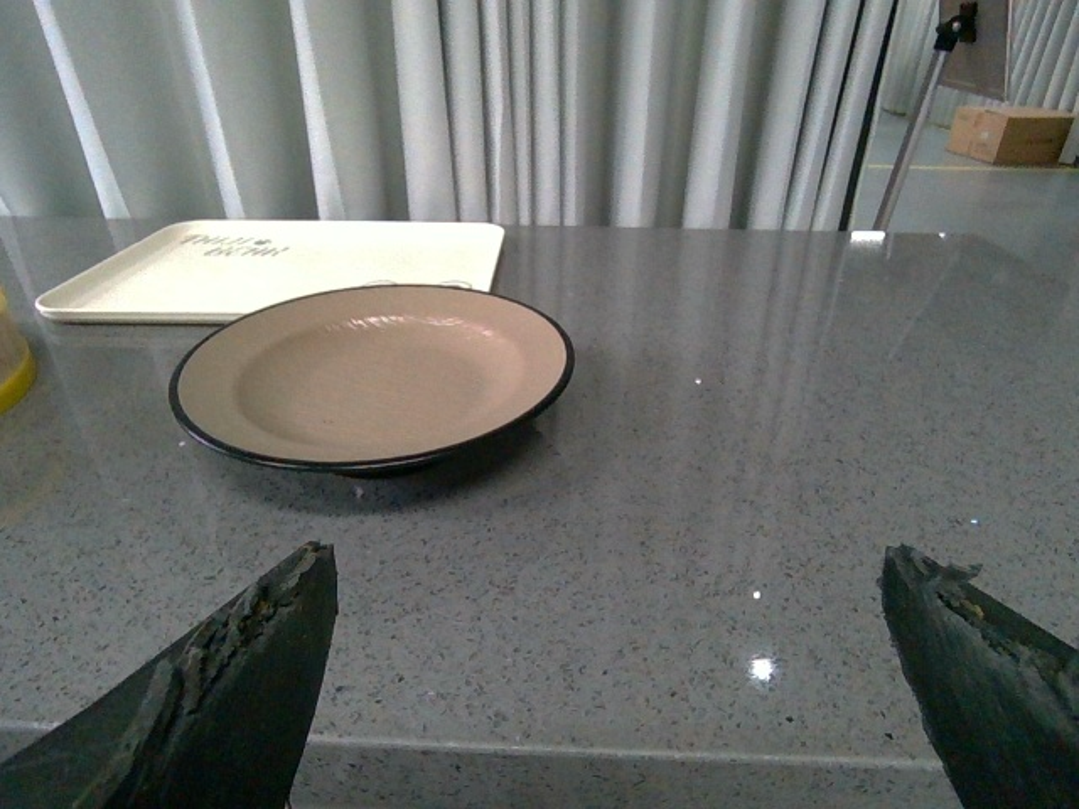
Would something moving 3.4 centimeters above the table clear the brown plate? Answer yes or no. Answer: No.
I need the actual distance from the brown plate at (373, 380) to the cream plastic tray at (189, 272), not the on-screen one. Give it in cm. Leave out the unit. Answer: 34.3
